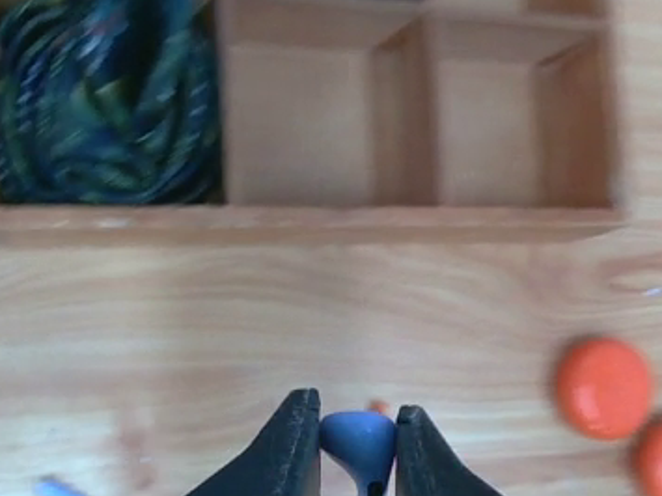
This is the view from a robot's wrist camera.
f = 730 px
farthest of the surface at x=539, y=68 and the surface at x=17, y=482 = surface at x=539, y=68
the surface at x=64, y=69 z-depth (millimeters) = 243
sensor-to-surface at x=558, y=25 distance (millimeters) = 320
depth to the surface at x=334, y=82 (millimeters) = 336
